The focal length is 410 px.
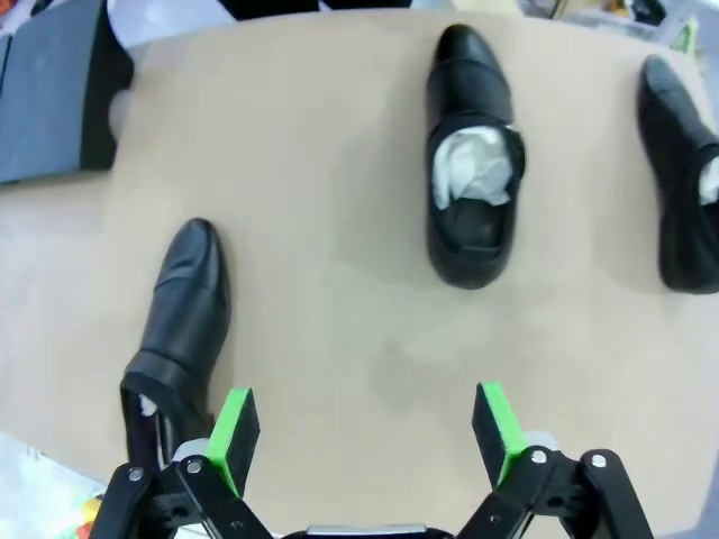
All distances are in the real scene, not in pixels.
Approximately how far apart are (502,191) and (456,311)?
4.70 inches

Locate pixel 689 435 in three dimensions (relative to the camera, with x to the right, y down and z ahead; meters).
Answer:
(0.361, 0.172, 0.317)

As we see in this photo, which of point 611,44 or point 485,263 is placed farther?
point 611,44

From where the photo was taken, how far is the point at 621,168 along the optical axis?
35.6 cm

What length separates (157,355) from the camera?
31.5cm

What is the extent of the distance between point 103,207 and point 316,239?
0.925 feet

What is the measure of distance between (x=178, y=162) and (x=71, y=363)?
0.947 feet

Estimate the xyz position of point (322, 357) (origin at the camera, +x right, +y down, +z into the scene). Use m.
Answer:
(-0.034, 0.075, 0.380)

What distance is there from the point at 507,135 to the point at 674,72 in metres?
0.29

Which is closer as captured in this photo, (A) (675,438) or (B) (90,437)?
(A) (675,438)

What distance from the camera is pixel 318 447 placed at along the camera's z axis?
372 millimetres

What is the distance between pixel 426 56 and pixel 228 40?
24.2 cm

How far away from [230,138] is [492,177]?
277 millimetres

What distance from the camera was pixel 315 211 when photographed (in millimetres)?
393

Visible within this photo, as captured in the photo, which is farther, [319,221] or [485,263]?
[319,221]

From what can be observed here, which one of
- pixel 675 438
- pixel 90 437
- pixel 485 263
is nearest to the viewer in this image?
pixel 485 263

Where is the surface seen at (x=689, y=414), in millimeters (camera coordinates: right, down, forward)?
(357, 149, 320)

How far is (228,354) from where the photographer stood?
1.288 ft

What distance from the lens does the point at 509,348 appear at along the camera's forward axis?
0.36 m

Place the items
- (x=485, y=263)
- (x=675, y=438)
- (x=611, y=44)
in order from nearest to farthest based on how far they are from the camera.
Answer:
(x=485, y=263), (x=675, y=438), (x=611, y=44)

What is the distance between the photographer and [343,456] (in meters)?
0.37

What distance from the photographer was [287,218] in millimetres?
397

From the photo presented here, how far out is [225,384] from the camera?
39.0 cm
